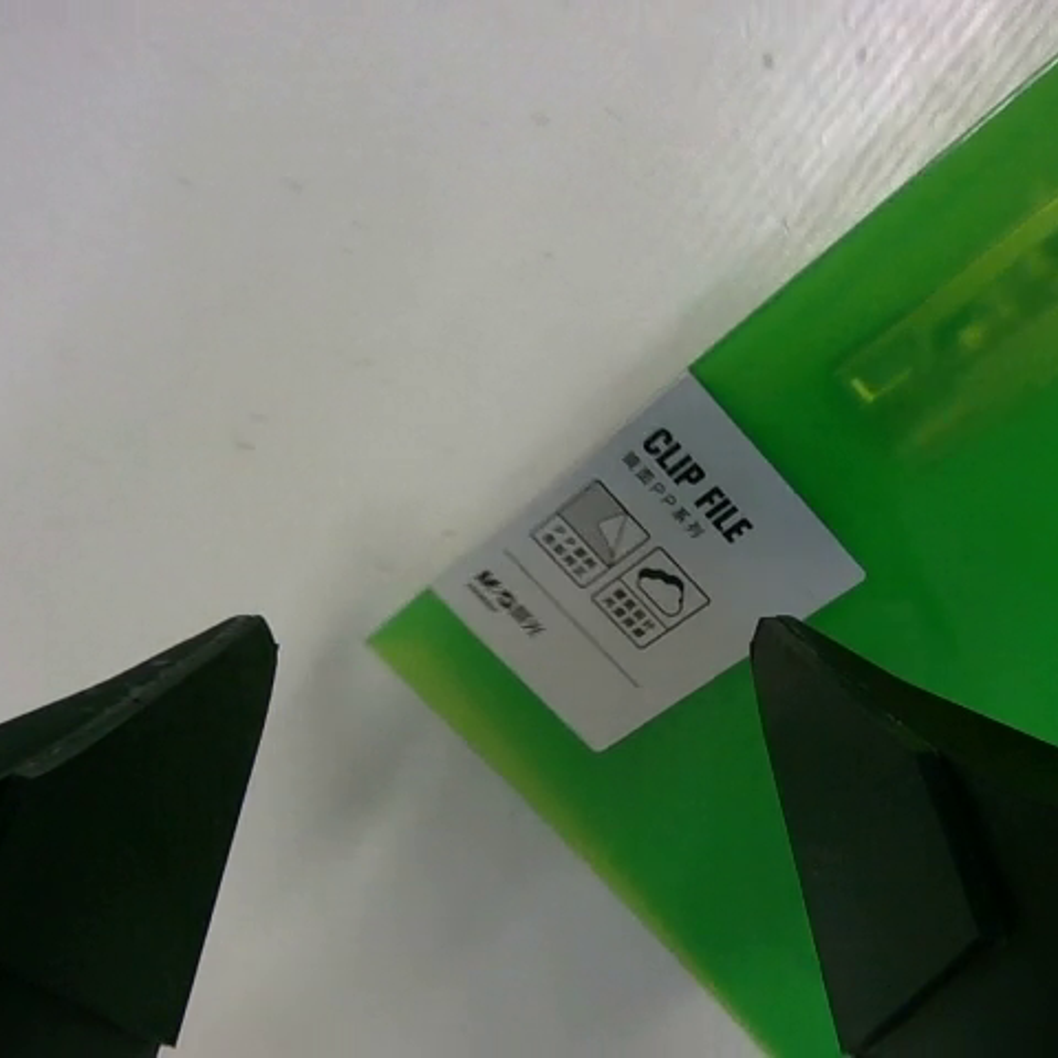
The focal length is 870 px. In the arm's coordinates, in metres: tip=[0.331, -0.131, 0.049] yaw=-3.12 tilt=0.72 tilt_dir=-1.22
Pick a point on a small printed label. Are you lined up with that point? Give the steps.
Small printed label: pixel (633, 583)
Spot straight below the gripper: (575, 571)
Gap right in the image ≈ 0.016 m
Gap up in the image ≈ 0.002 m
Image right, in the arm's axes = (cos(yaw), sin(yaw)) = (cos(-3.12), sin(-3.12)) = (-1.000, -0.022)
Image up, in the arm's axes = (-sin(yaw), cos(yaw)) = (0.022, -1.000)
Move = gap right × image right + gap up × image up = 0.016 × (-1.000, -0.022) + 0.002 × (0.022, -1.000) = (-0.016, -0.002) m
New position = tip + move = (0.331, -0.131) + (-0.016, -0.002) = (0.315, -0.133) m
Distance to move = √((-0.016)² + (-0.002)²) = 0.016 m
Lined up (within 0.02 m)? 0.016 < 0.02, so yes
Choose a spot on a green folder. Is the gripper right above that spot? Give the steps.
Green folder: pixel (995, 386)
Spot straight below the gripper: (575, 571)
Gap right in the image ≈ 0.083 m
Gap up in the image ≈ 0.041 m
Image right, in the arm's axes = (cos(yaw), sin(yaw)) = (cos(-3.12), sin(-3.12)) = (-1.000, -0.022)
Image up, in the arm's axes = (-sin(yaw), cos(yaw)) = (0.022, -1.000)
Move = gap right × image right + gap up × image up = 0.083 × (-1.000, -0.022) + 0.041 × (0.022, -1.000) = (-0.082, -0.043) m
New position = tip + move = (0.331, -0.131) + (-0.082, -0.043) = (0.249, -0.174) m
Distance to move = √((-0.082)² + (-0.043)²) = 0.093 m
Lined up (within 0.02 m)? 0.093 ≥ 0.02, so no
